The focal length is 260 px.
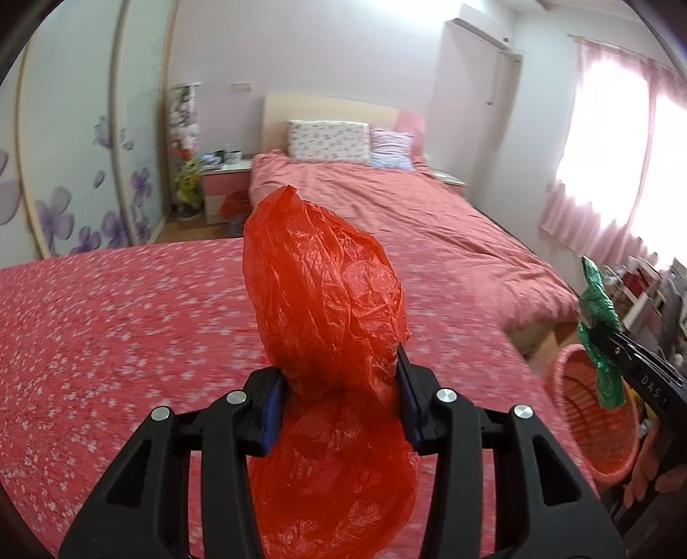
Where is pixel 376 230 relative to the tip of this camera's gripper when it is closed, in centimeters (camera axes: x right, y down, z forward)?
(14.4, -24.8, 97.0)

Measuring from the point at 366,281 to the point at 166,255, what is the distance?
0.399 m

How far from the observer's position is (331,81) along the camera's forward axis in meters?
1.800

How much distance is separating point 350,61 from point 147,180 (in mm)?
1918

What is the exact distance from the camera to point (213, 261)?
374mm

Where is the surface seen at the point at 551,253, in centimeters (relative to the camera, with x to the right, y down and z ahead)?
(212.4, -28.7, 206.5)

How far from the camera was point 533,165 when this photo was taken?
2.109 m

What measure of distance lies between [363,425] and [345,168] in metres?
2.004

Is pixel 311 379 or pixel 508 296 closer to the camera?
pixel 311 379

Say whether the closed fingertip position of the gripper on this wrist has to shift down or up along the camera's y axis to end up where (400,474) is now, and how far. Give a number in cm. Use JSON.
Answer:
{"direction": "down", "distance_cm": 4.8}

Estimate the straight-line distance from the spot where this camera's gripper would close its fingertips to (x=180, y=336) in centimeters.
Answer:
22.5

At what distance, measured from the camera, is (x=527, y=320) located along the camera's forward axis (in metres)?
0.810

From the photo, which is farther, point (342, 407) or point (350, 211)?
point (350, 211)

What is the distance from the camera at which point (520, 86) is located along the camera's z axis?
1908mm

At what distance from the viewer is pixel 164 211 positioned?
6.175 ft

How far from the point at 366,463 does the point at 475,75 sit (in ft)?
10.868

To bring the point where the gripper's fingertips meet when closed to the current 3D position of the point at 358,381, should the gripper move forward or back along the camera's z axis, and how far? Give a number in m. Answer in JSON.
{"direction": "back", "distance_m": 0.038}

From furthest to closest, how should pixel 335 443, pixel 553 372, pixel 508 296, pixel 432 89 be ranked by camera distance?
pixel 432 89 → pixel 508 296 → pixel 553 372 → pixel 335 443

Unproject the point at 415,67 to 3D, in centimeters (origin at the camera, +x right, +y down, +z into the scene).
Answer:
(69.0, -202.7, 184.3)

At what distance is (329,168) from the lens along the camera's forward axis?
1832 millimetres

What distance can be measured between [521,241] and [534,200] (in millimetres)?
489

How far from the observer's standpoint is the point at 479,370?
0.278 meters

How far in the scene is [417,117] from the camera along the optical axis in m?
2.147

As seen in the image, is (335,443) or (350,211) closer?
(335,443)

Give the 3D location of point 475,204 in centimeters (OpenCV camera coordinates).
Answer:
(169.5, -97.8, 300.0)

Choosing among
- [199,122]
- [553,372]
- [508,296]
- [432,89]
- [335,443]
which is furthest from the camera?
[432,89]

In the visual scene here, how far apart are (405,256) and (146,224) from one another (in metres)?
1.942
